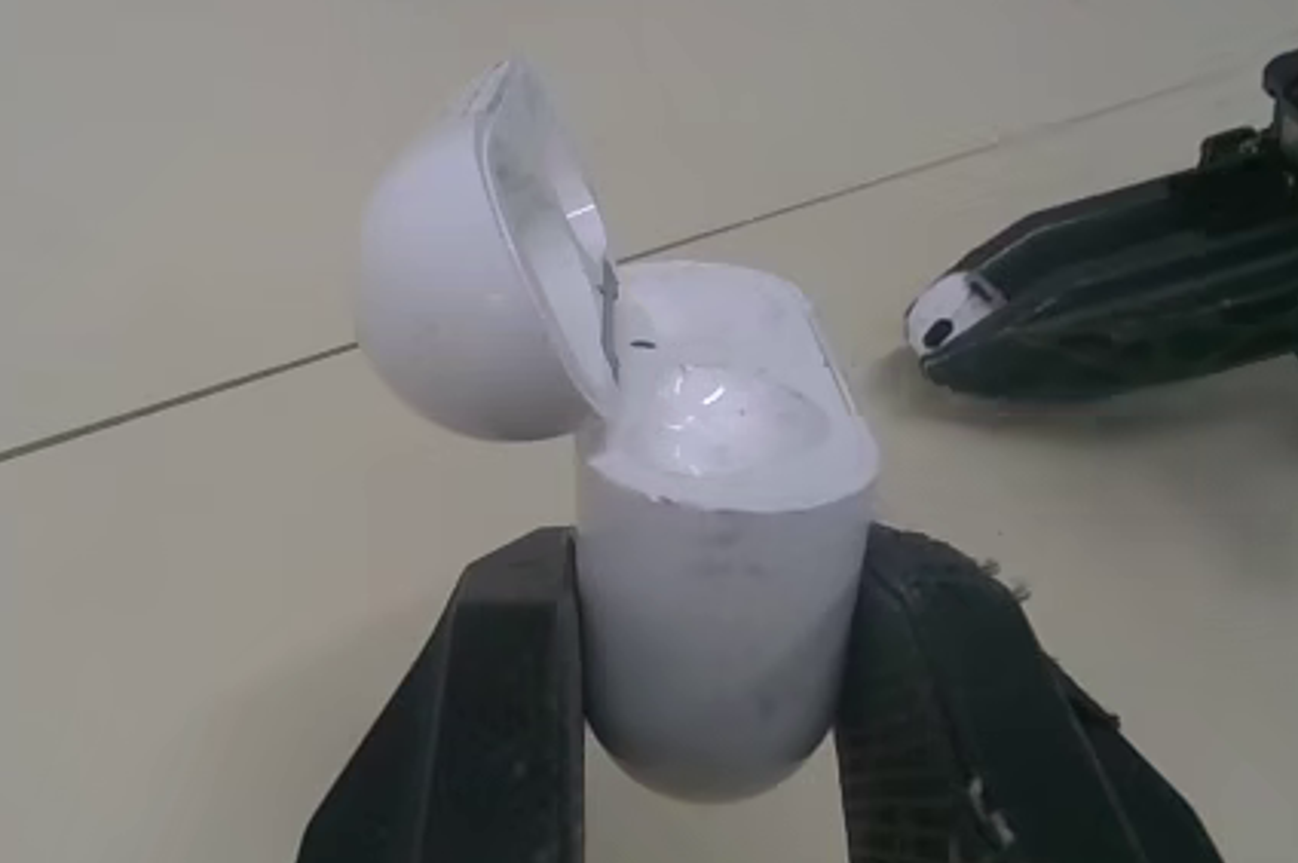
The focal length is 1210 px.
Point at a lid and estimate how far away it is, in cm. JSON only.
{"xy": [488, 289], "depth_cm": 7.6}
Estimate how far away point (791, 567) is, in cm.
7.8
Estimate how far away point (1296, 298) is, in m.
0.204
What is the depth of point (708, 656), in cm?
8.0
